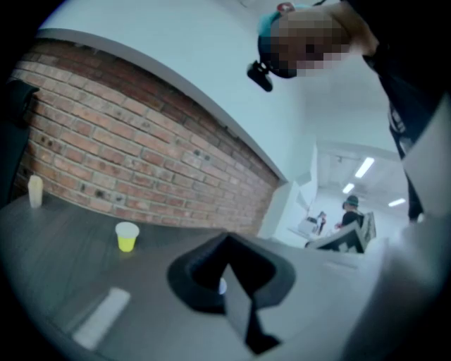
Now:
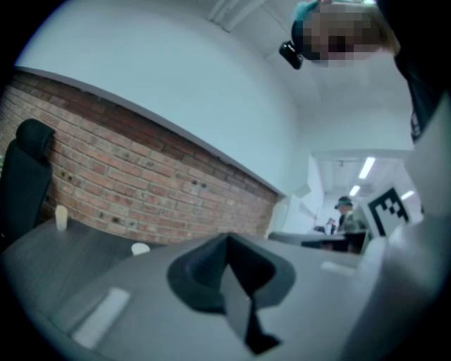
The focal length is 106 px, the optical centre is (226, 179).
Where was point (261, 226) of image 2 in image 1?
[261, 210]
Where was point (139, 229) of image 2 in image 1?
[128, 206]
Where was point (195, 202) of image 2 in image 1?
[196, 176]
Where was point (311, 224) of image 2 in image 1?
[304, 215]
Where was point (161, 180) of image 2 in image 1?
[157, 146]
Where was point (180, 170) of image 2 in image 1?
[180, 136]
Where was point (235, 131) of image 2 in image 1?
[247, 100]
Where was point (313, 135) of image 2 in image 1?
[319, 124]
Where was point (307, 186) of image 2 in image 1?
[309, 174]
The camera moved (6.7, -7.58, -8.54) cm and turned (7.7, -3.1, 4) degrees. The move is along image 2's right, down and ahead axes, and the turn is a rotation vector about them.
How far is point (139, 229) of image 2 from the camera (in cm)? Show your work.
Same point in image 1: (128, 206)
Lens distortion: too large to triangulate
Depth ≈ 46.3 cm
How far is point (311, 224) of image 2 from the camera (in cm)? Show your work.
Same point in image 1: (304, 215)
Lens distortion: too large to triangulate
Depth ≈ 305.4 cm
